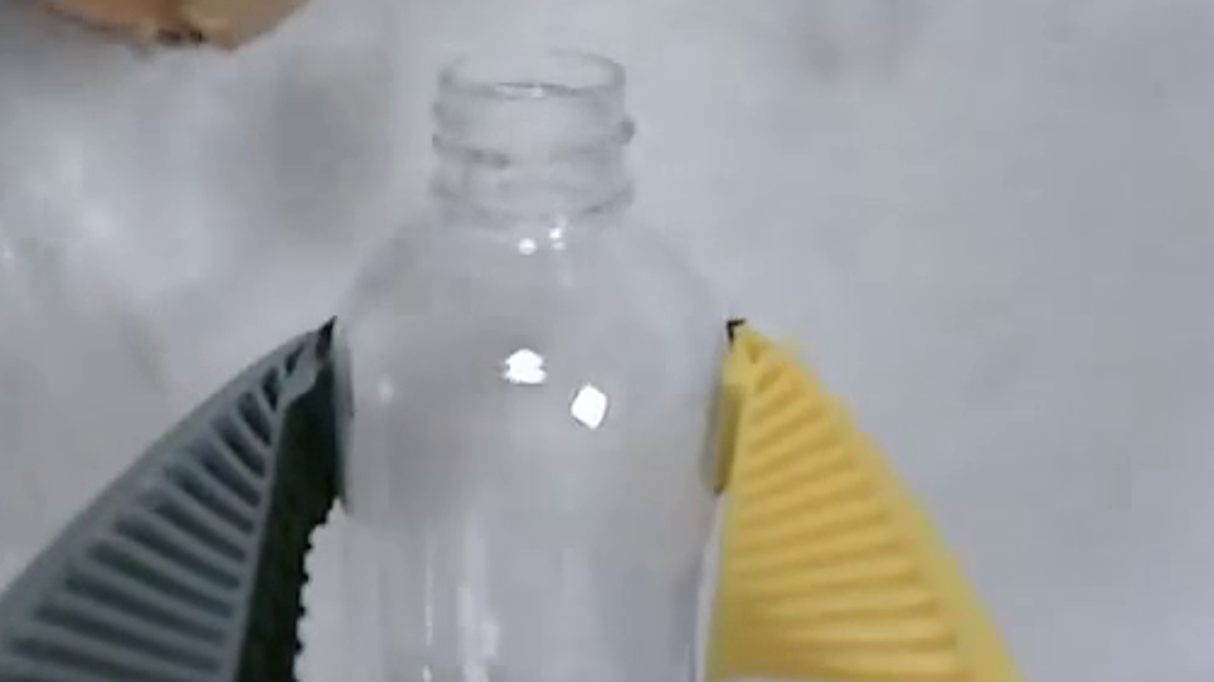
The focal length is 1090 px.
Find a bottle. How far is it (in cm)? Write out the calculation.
Location: (532, 350)
Opposite edges: (348, 416), (707, 416)
Size in the image = 707 − 348 = 359 px
Real size ≈ 3.9 cm
Distance = focal length × real size ÷ size in the image = 1090 × 3.9 ÷ 359 = 11.8 cm
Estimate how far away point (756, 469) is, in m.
0.108
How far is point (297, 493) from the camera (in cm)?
10.9
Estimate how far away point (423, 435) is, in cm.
11.6
